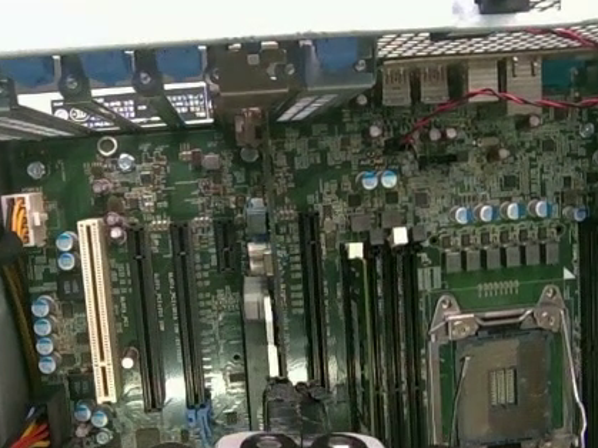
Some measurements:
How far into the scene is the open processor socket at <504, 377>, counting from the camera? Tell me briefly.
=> It's about 29.4 cm away.
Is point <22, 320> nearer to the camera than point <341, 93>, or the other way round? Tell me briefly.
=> It's point <341, 93>.
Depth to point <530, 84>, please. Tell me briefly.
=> It's about 25.3 cm away.
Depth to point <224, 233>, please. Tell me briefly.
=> About 26.6 cm from the camera.
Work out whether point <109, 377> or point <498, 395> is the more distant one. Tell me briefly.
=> My answer is point <498, 395>.
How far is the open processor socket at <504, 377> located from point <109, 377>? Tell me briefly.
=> I get 19.7 cm.
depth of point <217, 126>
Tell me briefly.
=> Looks like 26.4 cm.
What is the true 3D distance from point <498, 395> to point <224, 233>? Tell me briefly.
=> My estimate is 16.4 cm.
